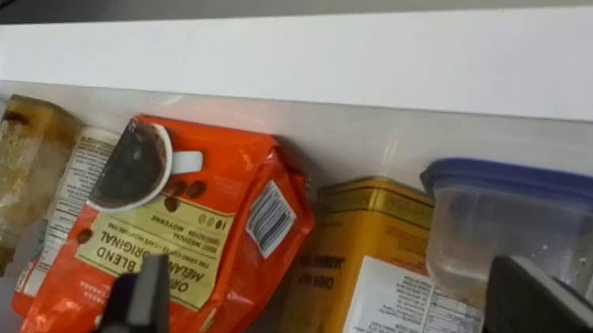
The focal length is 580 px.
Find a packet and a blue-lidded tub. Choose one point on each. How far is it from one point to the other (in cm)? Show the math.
Packet: at (184, 221), depth ≈ 29.9 cm
Blue-lidded tub: at (508, 233), depth ≈ 23.5 cm
Offset across the image ≈ 13.5 cm
Depth offset = 29.9 - 23.5 = 6.4 cm
Total distance = √(offset across the image² + depth offset²) = √(13.5² + 6.4²) = 14.9 cm
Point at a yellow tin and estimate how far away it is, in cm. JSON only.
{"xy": [397, 241], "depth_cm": 30.3}
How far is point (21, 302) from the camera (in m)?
0.405
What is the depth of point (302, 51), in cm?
24.5
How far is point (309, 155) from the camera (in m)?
0.311
